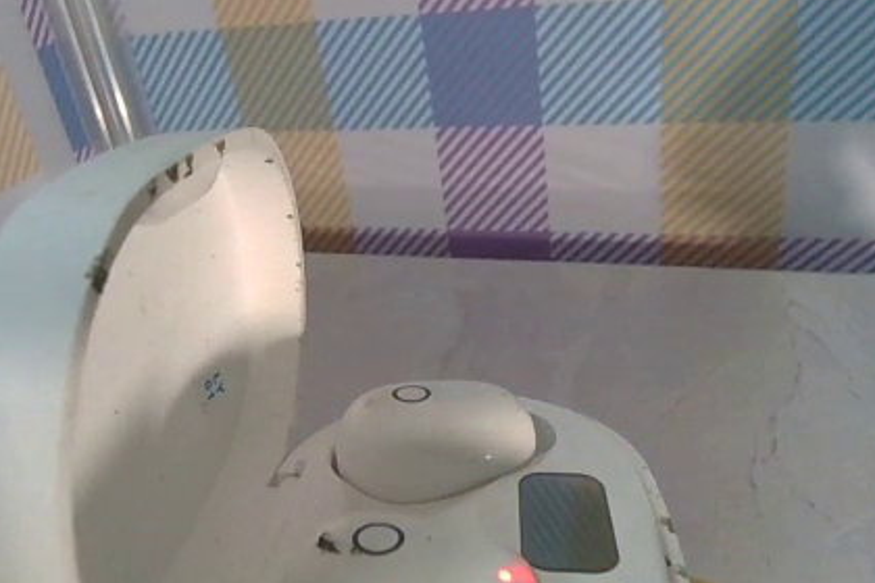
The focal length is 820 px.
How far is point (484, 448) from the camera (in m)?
0.08
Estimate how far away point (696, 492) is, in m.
0.38
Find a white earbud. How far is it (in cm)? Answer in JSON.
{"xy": [415, 442], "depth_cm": 8.1}
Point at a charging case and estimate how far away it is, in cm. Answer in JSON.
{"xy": [119, 502], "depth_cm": 6.2}
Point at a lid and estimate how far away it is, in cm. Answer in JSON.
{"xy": [119, 373], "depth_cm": 6.3}
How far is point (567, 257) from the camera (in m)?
0.67
